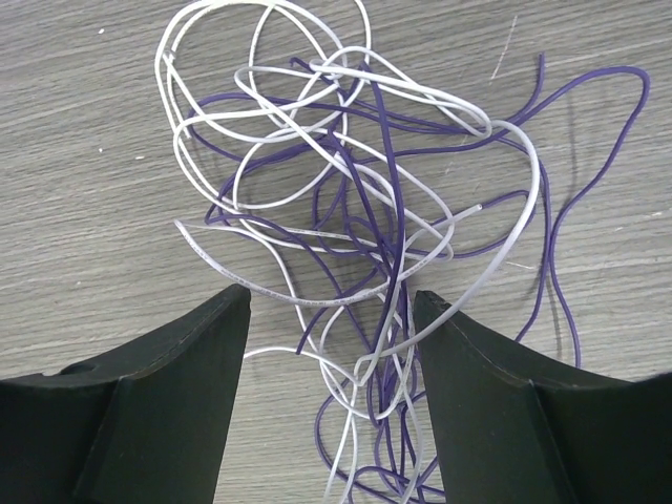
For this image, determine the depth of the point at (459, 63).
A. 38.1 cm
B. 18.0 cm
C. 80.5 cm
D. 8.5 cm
B. 18.0 cm
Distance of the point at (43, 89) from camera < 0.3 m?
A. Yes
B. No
A. Yes
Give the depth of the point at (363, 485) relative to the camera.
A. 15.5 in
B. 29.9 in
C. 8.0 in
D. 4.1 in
C. 8.0 in
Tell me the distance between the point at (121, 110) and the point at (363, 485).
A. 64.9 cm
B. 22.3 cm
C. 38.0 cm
B. 22.3 cm
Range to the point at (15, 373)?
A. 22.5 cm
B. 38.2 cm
A. 22.5 cm
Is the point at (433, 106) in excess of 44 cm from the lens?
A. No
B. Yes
A. No
